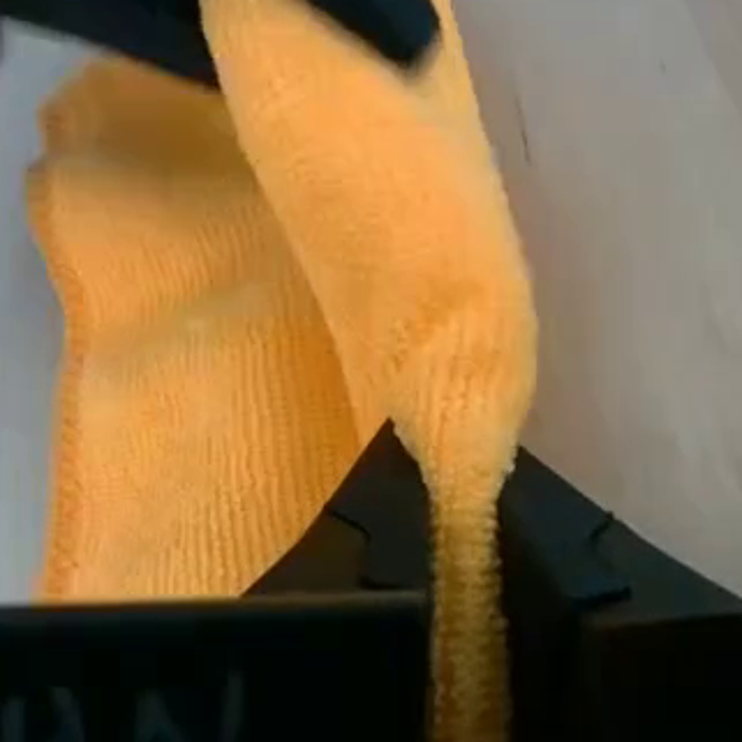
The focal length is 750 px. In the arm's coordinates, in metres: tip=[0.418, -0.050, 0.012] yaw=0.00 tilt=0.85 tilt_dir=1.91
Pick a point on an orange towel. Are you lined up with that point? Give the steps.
Orange towel: at (465, 486)
Spot straight below the gripper: (484, 489)
Gap right in the picture: about 0.008 m, after correcting for the viewing angle (in raw pixels, the point is left of the landing spot)
Gap up in the picture: about -0.009 m
Picture right, in the arm's axes = (cos(yaw), sin(yaw)) = (cos(0.00), sin(0.00)) = (1.000, 0.000)
Picture up, in the arm's axes = (-sin(yaw), cos(yaw)) = (0.000, 1.000)
Move = gap right * picture right + gap up * picture up = 0.008 * (1.000, 0.000) + (-0.009) * (0.000, 1.000) = (0.008, -0.009) m
Target = tip + move = (0.418, -0.050) + (0.008, -0.009) = (0.426, -0.059) m
Length of the move = sqrt(0.008^2 + (-0.009)^2) = 0.012 m
Lined up (within 0.02 m)? 0.012 < 0.02, so yes
